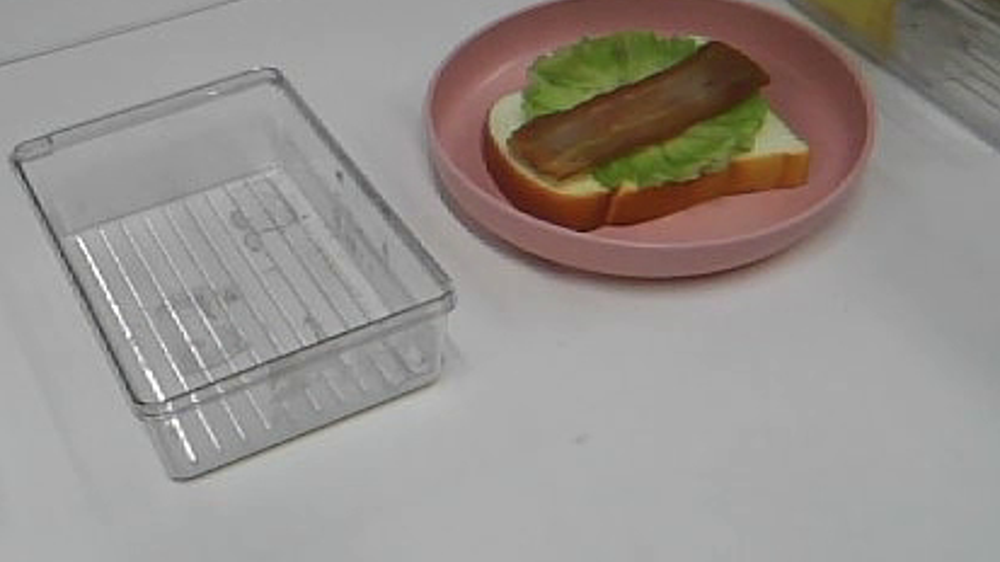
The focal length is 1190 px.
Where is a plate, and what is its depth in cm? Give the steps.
Pixel: (814, 88)
Endpoints: (429, 133), (872, 133)
Span in pixels = 872 - 429 = 443 px
Actual span: about 20.4 cm
Depth = focal length * actual span / span in pixels = 1190 * 20.4 / 443 = 54.8 cm
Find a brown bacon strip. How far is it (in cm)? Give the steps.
Pixel: (572, 141)
Endpoints: (527, 161), (752, 61)
Span in pixels = sqrt((752 - 527)^2 + (161 - 61)^2) = 246 px
Actual span: about 12.1 cm
Depth = focal length * actual span / span in pixels = 1190 * 12.1 / 246 = 58.5 cm
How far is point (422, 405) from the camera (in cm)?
49.3
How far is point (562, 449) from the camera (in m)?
0.473
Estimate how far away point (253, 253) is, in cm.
56.1
